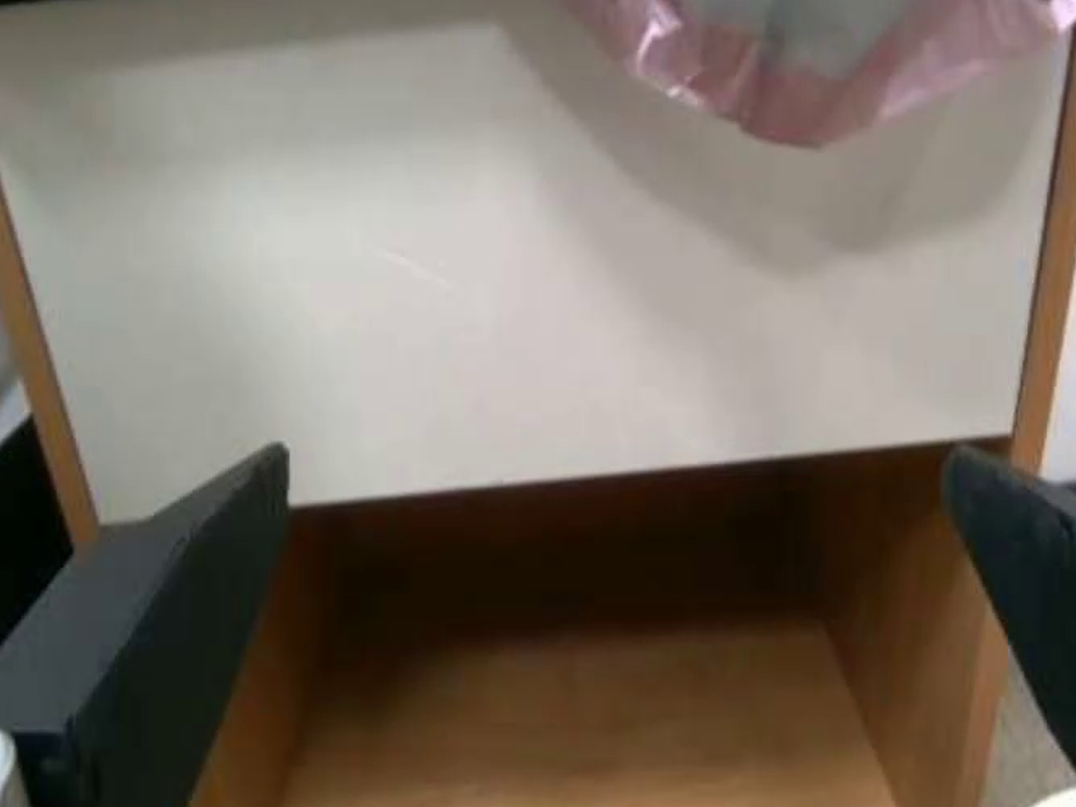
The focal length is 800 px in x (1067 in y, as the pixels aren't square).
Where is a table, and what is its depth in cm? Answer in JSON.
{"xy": [495, 256], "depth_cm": 27.4}
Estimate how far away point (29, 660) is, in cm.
7.9
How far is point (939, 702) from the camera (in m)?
0.386
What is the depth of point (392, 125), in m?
0.258
